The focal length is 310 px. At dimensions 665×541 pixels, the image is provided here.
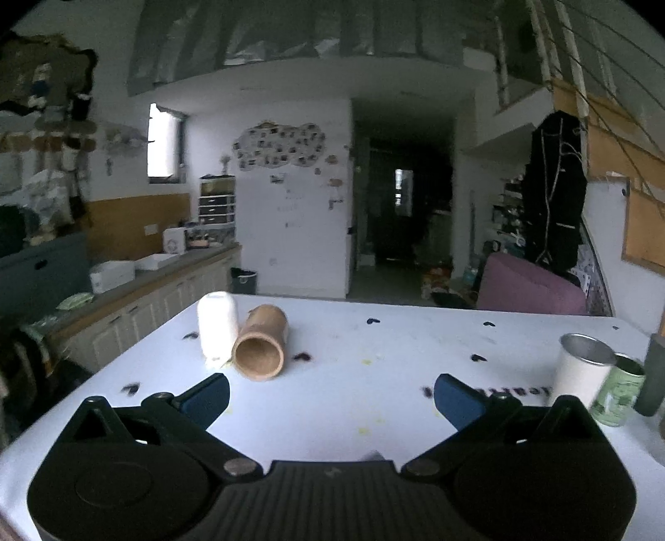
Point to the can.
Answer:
(619,393)

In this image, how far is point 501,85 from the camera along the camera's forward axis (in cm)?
134.2

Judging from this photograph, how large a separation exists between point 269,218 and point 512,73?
238.6 cm

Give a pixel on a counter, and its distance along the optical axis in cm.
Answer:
(137, 283), 153.9 cm

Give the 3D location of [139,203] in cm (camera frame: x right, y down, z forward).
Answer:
(-157.0, -81.5, 208.2)

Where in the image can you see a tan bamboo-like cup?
(261, 346)

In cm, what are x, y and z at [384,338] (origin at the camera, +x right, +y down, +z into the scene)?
(8.9, 5.9, 52.7)

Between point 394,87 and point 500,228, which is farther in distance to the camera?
point 394,87

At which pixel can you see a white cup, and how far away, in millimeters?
(217,332), 404 millimeters

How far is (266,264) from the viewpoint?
116.46 inches

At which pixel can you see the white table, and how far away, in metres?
[374, 416], 0.335 metres

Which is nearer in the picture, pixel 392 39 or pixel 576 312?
pixel 576 312

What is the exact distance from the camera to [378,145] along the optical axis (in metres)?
4.064

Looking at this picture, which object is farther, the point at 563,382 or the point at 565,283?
the point at 565,283

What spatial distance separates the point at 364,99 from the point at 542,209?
2.068 metres

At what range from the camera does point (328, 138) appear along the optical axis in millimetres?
2518

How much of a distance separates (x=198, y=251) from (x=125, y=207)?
75.2 centimetres

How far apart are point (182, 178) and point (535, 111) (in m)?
2.987

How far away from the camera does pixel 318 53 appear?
1.474 m

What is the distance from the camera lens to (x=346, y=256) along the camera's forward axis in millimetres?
2849

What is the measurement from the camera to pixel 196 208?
2.873m

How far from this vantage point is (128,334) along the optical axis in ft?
4.760
